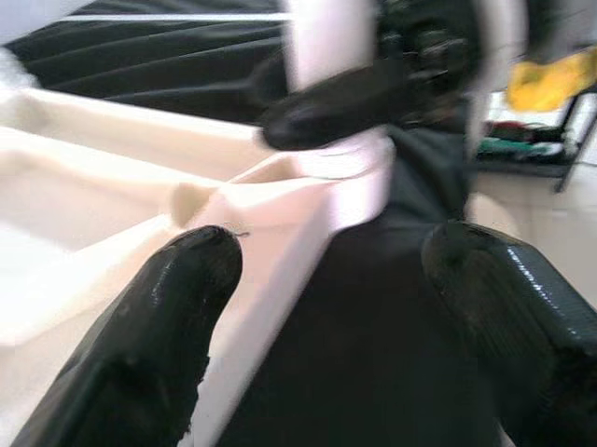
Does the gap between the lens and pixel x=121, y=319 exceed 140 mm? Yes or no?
No
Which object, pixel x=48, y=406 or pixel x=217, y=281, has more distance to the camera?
Pixel x=217, y=281 is further.
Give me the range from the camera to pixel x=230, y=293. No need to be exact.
About 102 mm from the camera.
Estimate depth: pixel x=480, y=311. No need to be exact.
Roughly 73 mm from the viewpoint.
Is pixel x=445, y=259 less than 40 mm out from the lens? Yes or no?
No
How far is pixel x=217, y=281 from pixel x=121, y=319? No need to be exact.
Just about 27 mm.
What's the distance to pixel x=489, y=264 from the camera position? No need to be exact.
About 72 mm.
